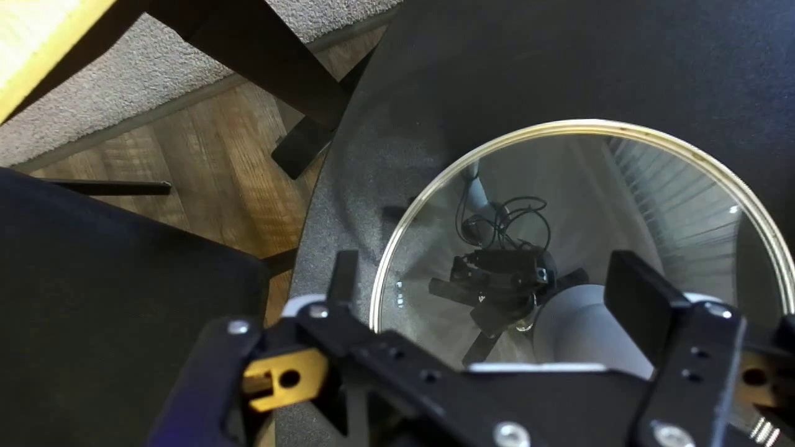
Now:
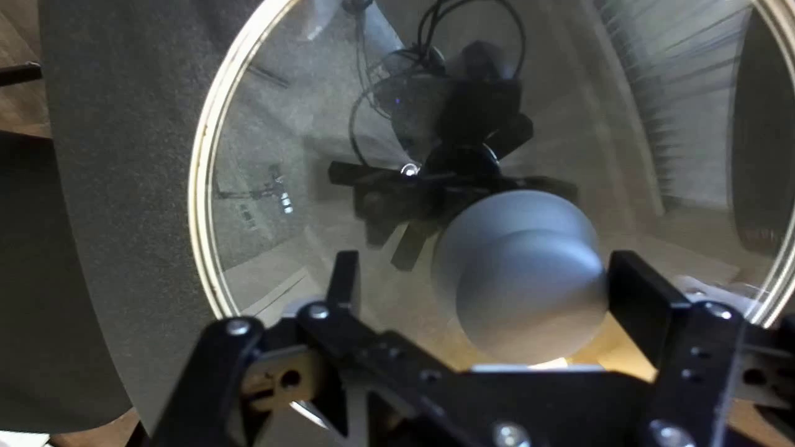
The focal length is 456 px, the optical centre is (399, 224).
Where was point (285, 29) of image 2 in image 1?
[462, 175]
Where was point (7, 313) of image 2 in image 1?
[104, 372]
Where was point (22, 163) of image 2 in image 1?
[173, 248]
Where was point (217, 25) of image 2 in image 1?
[422, 167]
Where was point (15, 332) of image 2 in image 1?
[101, 392]
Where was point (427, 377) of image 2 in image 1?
on the gripper
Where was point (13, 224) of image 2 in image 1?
[145, 295]
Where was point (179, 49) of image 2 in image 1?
[396, 177]
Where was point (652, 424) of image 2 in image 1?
on the gripper
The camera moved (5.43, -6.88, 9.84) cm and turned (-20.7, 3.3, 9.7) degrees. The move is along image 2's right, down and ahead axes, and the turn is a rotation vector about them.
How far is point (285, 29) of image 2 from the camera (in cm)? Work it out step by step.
Match in image 1: (462, 175)
Lens distortion: small
With the camera's turn undone = (462, 175) rotated by (20.7, -3.3, -9.7) degrees = (416, -14)
Parallax in x = 416 − 285 = 131 px
Pixels from centre = 416 − 399 = 17 px
Depth = (focal length × move right − pixels from centre × move ahead) ÷ parallax = (456 × 5.43 − 17 × 9.84) ÷ 131 = (2476.08 − 167.28) ÷ 131 = 2308.8 ÷ 131 = 17.6 cm
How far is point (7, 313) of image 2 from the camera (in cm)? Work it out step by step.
Match in image 1: (104, 372)
Lens distortion: small
With the camera's turn undone = (104, 372) rotated by (20.7, -3.3, -9.7) degrees = (102, 253)
Parallax in x = 102 − 7 = 95 px
Pixels from centre = 102 − 399 = -297 px
Depth = (focal length × move right − pixels from centre × move ahead) ÷ parallax = (456 × 5.43 − (-297) × 9.84) ÷ 95 = (2476.08 − (-2922.48)) ÷ 95 = 5398.56 ÷ 95 = 56.8 cm
